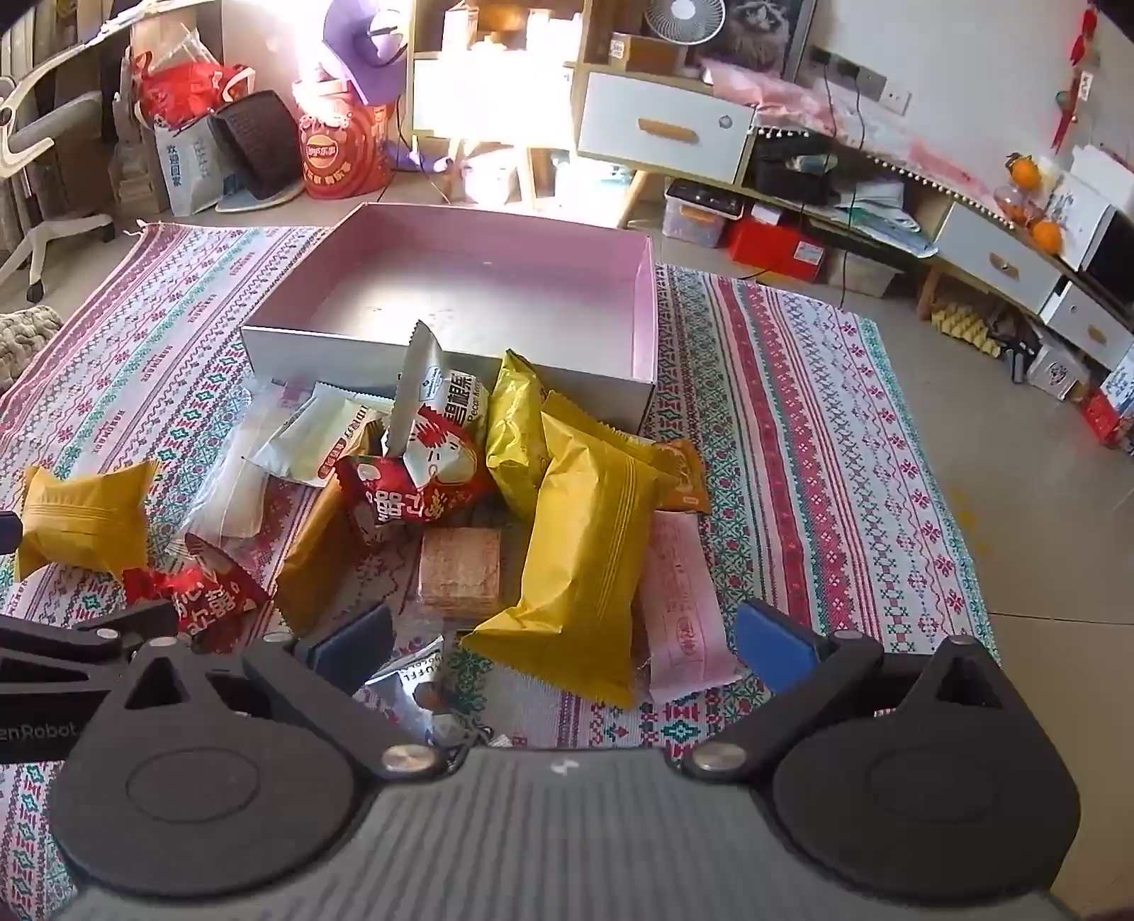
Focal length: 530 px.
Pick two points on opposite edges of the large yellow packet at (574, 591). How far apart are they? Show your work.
True size ≈ 10.8 cm
Endpoints: (544, 682), (627, 436)
Size in the image = √((627 - 544)² + (682 - 436)²) = 260 px
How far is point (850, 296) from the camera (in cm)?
116.5
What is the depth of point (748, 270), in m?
1.138
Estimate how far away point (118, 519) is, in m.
0.194
